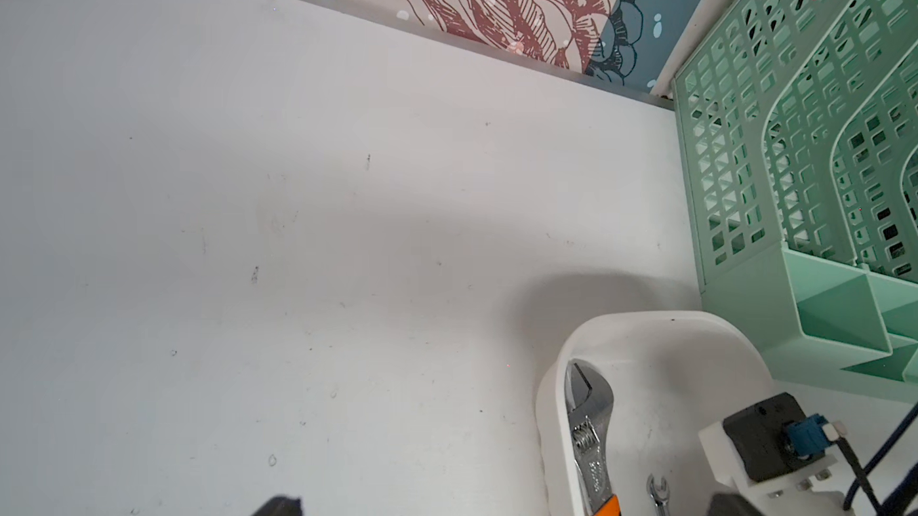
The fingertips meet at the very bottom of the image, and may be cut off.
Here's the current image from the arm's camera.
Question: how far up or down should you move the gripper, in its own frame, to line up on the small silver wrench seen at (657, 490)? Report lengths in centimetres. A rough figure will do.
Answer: down: 19

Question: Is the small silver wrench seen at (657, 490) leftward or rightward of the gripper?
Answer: right

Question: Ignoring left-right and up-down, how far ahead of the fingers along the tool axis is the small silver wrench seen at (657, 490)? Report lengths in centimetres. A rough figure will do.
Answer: 15

